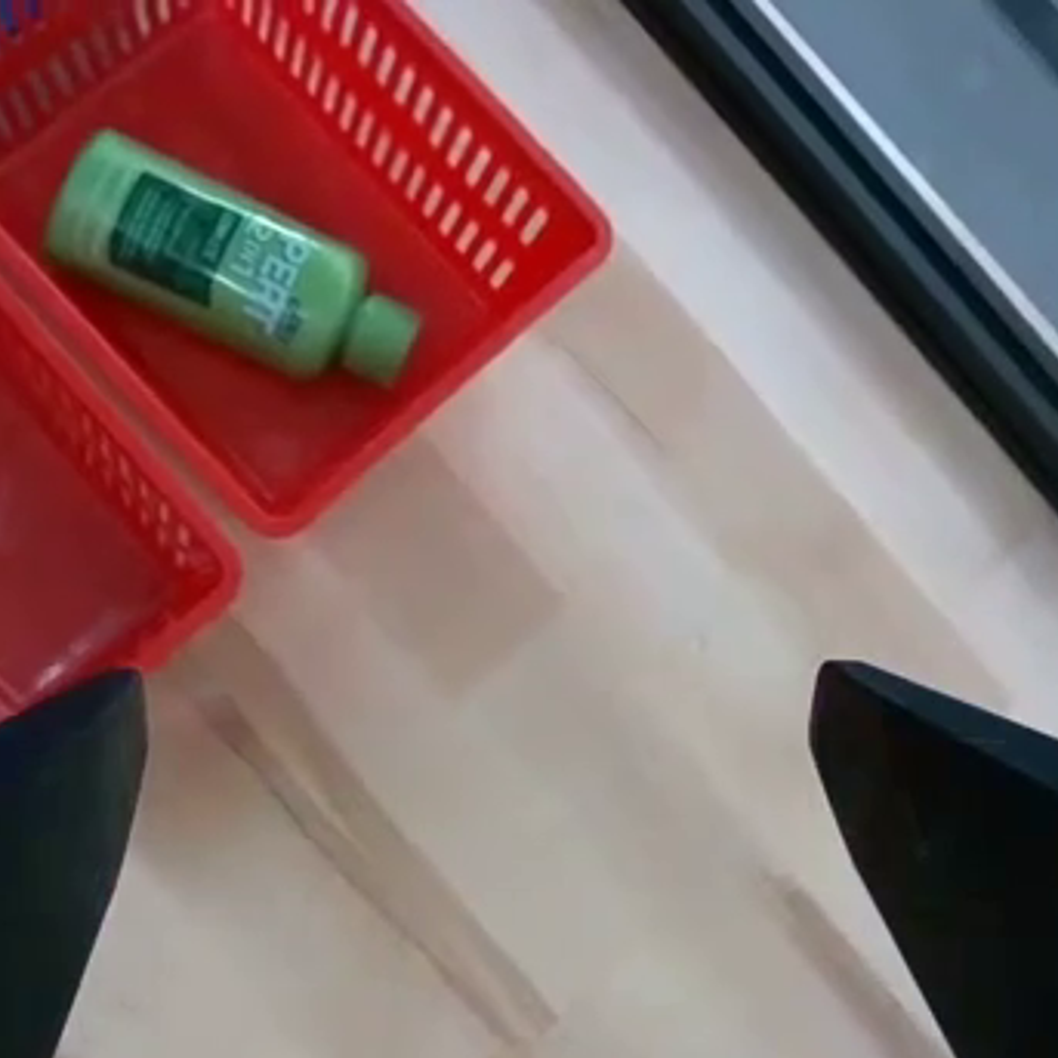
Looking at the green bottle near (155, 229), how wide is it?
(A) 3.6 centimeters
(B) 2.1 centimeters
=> (A)
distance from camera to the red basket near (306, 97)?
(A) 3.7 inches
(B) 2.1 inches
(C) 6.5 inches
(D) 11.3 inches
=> (D)
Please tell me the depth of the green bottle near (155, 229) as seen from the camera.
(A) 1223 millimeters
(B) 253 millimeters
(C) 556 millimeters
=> (B)
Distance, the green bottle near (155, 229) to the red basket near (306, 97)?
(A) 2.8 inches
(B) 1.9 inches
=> (A)
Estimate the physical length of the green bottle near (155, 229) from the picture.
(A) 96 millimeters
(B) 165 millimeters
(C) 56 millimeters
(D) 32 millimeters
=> (A)
